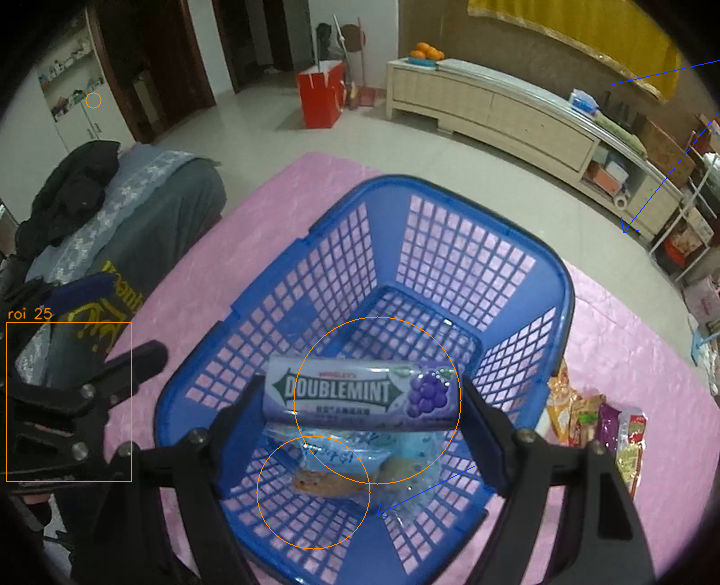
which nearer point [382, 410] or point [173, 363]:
point [382, 410]
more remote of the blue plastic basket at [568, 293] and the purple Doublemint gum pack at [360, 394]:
blue plastic basket
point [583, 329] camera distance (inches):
10
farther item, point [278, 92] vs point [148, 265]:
point [278, 92]
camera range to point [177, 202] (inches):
19
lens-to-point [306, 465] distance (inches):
6
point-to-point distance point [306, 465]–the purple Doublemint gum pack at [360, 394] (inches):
4
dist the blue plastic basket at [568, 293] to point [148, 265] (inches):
28
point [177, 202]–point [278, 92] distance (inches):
82
